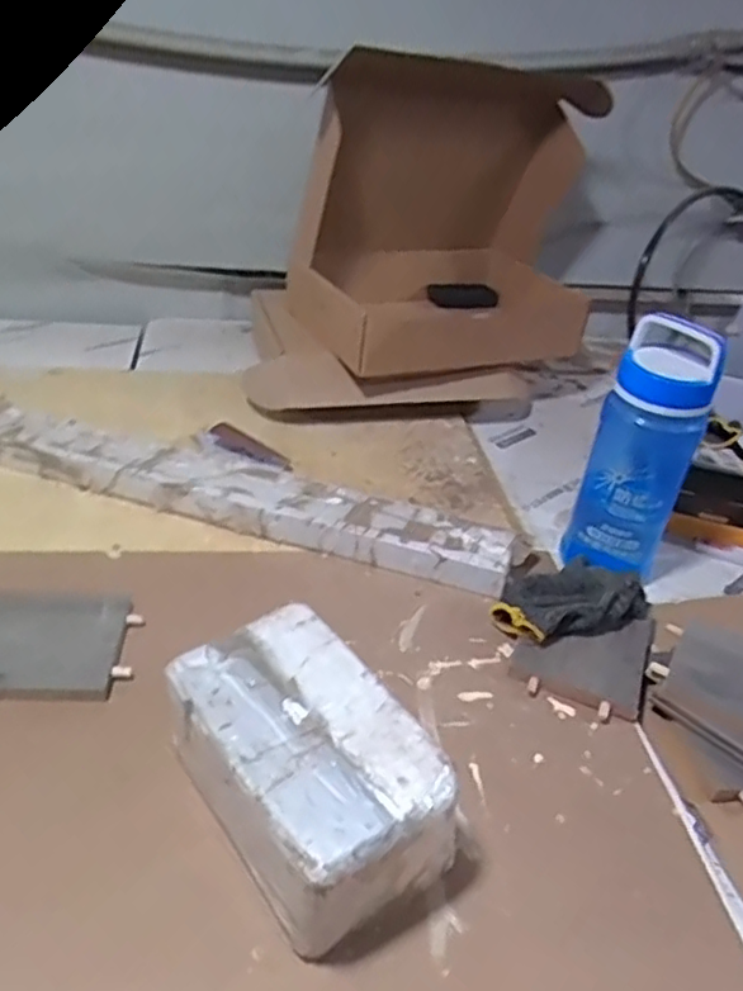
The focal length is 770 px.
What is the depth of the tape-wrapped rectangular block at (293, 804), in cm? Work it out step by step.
Edge pixels: (237, 632), (397, 899)
Real size ~ 21.8 cm
Size in pixels = sqrt((397 - 237)**2 + (899 - 632)**2) = 311 px
Distance from the camera = focal length * real size / size in pixels = 770 * 21.8 / 311 = 54.0 cm
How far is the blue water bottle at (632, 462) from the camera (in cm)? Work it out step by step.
Edge pixels: (687, 320), (605, 569)
Real size ~ 27.3 cm
Size in pixels = sqrt((687 - 605)**2 + (569 - 320)**2) = 262 px
Distance from the camera = focal length * real size / size in pixels = 770 * 27.3 / 262 = 80.2 cm
